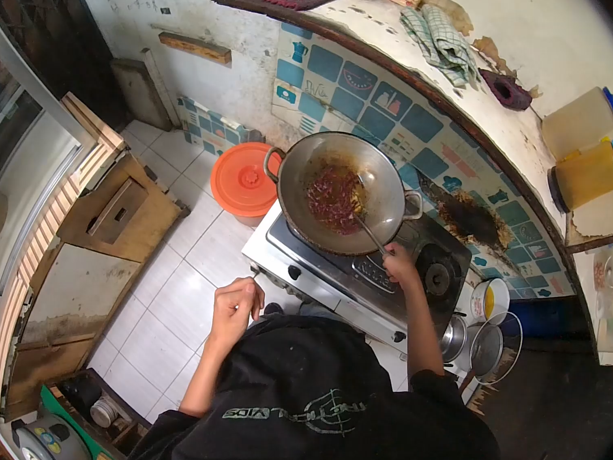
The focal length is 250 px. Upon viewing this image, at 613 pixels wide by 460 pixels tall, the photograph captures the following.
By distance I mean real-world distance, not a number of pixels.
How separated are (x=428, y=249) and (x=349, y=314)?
382mm

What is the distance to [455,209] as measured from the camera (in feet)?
2.70

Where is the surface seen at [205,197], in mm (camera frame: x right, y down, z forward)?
(-643, -209, 1496)

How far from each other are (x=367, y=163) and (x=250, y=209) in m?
0.59

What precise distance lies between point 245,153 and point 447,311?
1147 mm

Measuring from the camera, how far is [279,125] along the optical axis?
1034mm

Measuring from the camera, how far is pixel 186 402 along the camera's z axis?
31.1 cm

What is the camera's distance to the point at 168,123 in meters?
1.54

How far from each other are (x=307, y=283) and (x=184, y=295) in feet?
2.96

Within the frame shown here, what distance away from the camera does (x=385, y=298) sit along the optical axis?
78.5cm

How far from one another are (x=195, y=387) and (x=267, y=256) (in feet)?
1.89

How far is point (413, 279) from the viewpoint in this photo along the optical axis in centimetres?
45.8

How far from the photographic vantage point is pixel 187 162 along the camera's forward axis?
1.55 metres

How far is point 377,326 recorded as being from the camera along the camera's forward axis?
2.922ft

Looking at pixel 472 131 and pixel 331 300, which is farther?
pixel 331 300

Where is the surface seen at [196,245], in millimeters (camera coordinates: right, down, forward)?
(-669, 94, 1422)

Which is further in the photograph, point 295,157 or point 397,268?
point 295,157

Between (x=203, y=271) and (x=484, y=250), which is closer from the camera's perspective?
(x=484, y=250)

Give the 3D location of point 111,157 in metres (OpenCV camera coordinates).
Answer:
(-0.608, -0.236, 0.587)

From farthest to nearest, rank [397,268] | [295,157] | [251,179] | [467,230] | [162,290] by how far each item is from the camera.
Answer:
[162,290] → [251,179] → [467,230] → [295,157] → [397,268]

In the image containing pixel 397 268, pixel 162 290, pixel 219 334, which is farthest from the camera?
pixel 162 290

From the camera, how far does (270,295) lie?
4.566 feet

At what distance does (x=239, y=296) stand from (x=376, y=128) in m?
0.67
